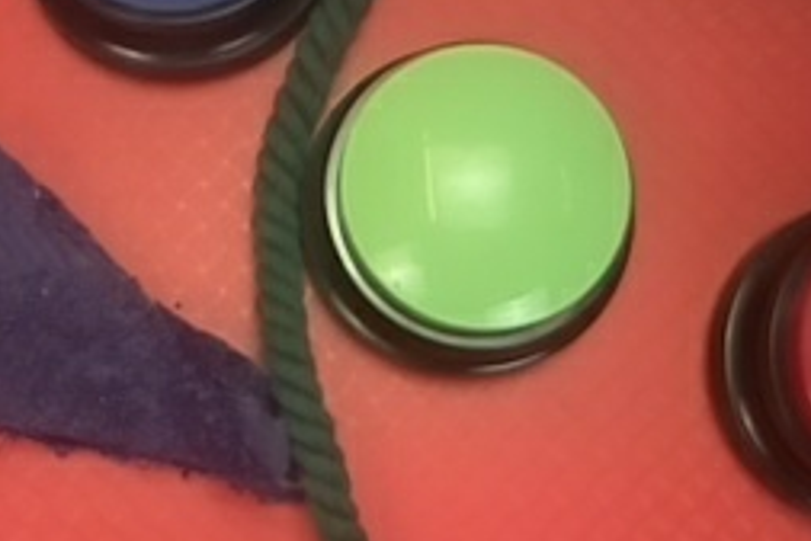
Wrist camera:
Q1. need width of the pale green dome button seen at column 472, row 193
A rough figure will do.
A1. From the image, the width of the pale green dome button seen at column 472, row 193 is estimated at 8cm.

